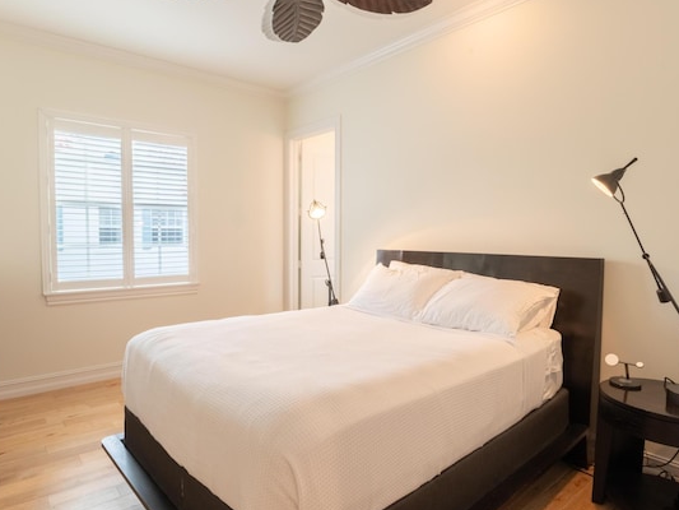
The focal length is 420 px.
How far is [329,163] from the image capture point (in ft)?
15.5

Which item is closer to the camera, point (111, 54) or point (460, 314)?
point (460, 314)

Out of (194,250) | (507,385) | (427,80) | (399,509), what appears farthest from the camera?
(194,250)

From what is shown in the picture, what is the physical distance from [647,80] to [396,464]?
2.30 meters

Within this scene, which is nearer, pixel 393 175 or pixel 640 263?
pixel 640 263

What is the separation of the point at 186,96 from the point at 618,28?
135 inches

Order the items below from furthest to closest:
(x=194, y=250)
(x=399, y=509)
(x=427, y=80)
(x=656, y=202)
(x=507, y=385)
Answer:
(x=194, y=250)
(x=427, y=80)
(x=656, y=202)
(x=507, y=385)
(x=399, y=509)

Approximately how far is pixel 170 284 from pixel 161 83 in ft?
6.12

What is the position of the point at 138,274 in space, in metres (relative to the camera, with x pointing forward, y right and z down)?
(3.80, -1.84, 0.18)

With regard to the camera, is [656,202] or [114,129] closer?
[656,202]

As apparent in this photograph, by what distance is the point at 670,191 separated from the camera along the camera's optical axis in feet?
7.13

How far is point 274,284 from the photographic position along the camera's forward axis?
4.72 metres

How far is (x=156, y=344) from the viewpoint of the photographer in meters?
2.00

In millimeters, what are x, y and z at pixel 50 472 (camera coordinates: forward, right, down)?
(2214, -1554, 1167)

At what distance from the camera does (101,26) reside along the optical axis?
3095 millimetres

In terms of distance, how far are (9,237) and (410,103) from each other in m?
3.30

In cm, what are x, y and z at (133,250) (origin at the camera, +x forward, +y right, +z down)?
(377, -187, -4)

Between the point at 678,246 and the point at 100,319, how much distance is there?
4107 millimetres

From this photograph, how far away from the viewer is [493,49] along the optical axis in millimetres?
2874

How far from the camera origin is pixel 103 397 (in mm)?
3253

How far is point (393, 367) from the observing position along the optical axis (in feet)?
5.46

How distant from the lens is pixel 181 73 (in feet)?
12.8

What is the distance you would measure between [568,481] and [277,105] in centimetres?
417
